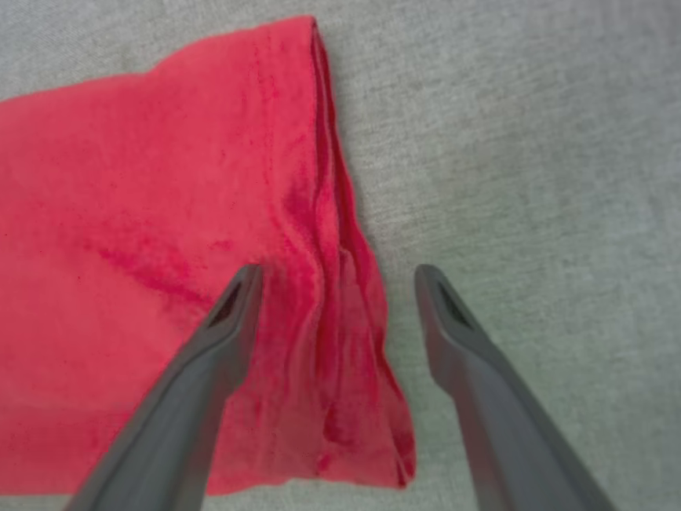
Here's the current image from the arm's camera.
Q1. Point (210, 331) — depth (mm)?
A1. Looks like 82 millimeters.

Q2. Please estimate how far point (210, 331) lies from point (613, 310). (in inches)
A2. Somewhere around 4.2 inches.

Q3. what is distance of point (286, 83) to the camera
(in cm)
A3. It's 10.5 centimeters away.

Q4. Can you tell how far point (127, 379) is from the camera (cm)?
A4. Somewhere near 13.0 centimeters.

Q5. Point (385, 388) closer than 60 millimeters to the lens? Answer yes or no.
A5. no

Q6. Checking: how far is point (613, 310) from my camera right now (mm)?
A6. About 106 millimeters.

